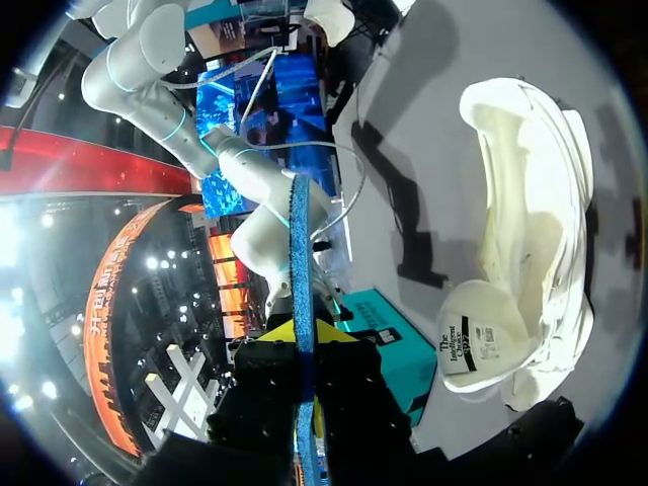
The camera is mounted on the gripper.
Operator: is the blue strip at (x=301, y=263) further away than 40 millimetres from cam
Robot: yes
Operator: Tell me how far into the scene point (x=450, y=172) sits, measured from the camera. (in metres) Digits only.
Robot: 0.252
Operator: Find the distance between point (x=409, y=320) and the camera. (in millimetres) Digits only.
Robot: 445
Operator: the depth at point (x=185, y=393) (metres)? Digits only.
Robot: 3.403
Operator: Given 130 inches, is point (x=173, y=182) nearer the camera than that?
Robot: no
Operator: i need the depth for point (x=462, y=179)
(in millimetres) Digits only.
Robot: 231
